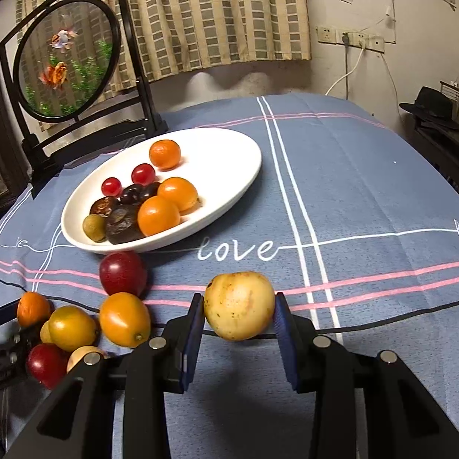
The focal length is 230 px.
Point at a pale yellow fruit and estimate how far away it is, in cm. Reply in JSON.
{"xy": [238, 300], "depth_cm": 10.9}
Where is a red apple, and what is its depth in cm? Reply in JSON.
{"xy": [123, 273], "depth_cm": 14.9}
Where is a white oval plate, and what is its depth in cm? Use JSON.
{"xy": [221, 161], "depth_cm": 27.8}
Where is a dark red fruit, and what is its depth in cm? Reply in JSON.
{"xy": [143, 174], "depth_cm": 25.6}
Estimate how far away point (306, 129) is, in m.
0.308
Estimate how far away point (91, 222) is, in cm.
19.0
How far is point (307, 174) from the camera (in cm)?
23.5
